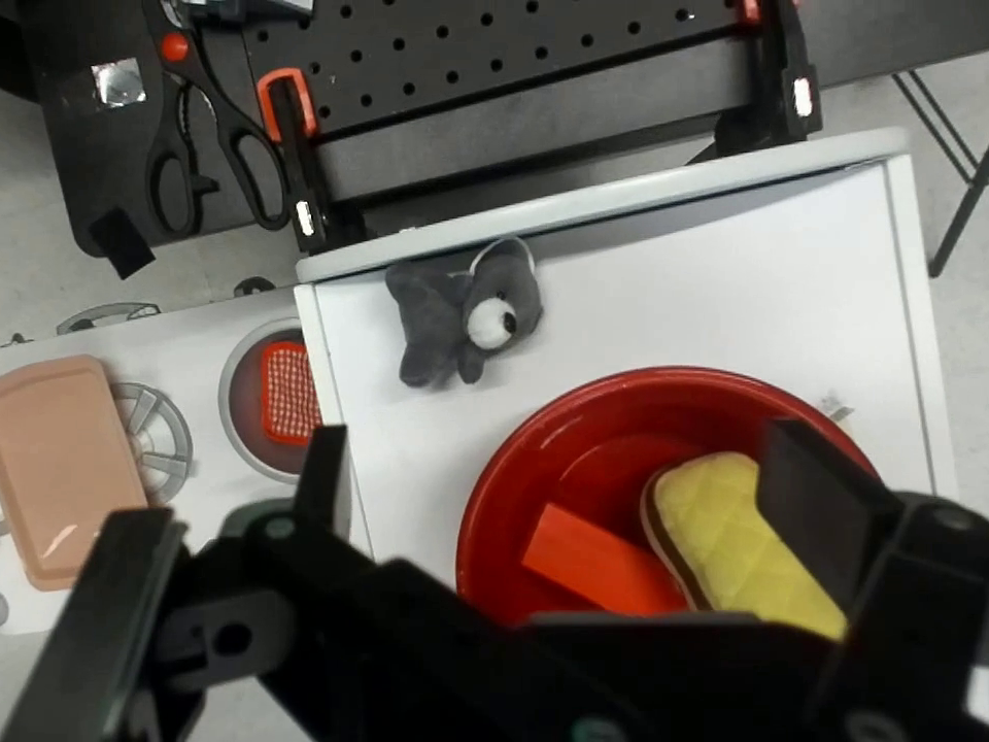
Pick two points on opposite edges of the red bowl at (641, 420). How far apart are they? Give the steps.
True span ≈ 13.7 cm
Opposite edges: (456, 562), (794, 397)
Span in the image = √((794 − 456)² + (562 − 397)²) = 376 px
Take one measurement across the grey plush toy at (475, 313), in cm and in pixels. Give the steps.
True span ≈ 5.6 cm
Opposite edges: (404, 329), (540, 300)
Span in the image = √((540 − 404)² + (329 − 300)²) = 139 px
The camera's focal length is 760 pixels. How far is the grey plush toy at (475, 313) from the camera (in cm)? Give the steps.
Depth = focal length × true span / span in the image = 760 × 5.6 / 139 = 30.6 cm
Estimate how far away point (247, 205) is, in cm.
46.1
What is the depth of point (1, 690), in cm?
135.7
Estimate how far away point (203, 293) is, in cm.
117.0
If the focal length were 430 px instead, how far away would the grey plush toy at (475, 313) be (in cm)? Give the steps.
Depth = focal length × true span / span in the image = 430 × 5.6 / 139 = 17.3 cm
